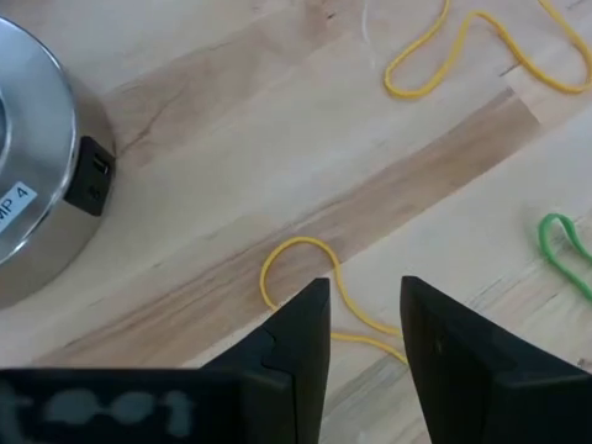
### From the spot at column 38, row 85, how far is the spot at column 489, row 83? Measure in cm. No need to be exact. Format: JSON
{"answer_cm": 21}

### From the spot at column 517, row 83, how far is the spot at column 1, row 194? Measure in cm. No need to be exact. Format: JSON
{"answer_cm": 24}

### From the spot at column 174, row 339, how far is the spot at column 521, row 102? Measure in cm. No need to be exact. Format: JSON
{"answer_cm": 20}

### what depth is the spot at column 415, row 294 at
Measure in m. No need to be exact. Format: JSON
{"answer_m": 0.09}

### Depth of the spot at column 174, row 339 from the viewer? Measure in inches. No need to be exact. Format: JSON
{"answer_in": 7}

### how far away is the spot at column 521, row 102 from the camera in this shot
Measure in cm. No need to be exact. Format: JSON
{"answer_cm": 20}

